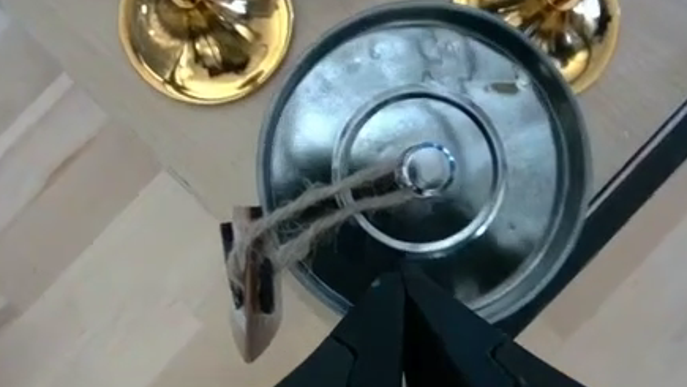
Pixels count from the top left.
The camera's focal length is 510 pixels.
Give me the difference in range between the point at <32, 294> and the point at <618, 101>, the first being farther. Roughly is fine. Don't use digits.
Fourteen centimetres.
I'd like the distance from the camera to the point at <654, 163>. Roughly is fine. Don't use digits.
Eighteen centimetres.
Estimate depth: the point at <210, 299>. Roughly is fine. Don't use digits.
Thirty-five centimetres.
